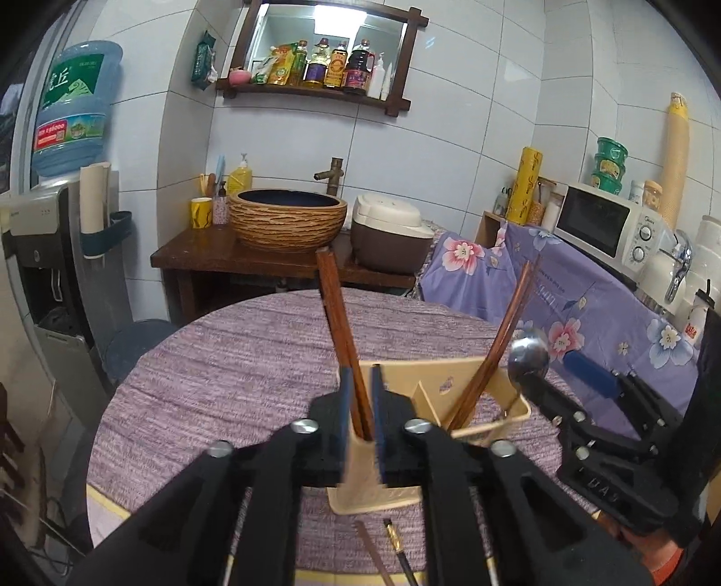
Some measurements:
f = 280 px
1. What is the Euclidean distance between the point at [178, 311] and the point at [175, 447], in millimeters? Roughly is fine. Tell me briefly.
Roughly 762 millimetres in a straight line.
2. From where this photo was taken, how far away is the point at [175, 447], in millimeters? Roughly is fine. Answer in a sentence.
The point at [175, 447] sits about 225 millimetres away.
3. Q: distance between the point at [545, 323] and the point at [512, 426], in millimeters? Roughly is fine. Tell me briefly.
About 795 millimetres apart.
4. Determine whether the point at [239, 423] is positioned at a distance of less than 180 millimetres from the camera. (Y/N)
N.
5. camera distance: the point at [489, 363] less than the point at [545, 323]? (Y/N)
Y.
6. closer to camera: the point at [178, 311] or the point at [246, 287]? Answer in a sentence.
It's the point at [178, 311].
7. Are the camera and the point at [512, 426] more than 270 millimetres apart? (Y/N)
N.
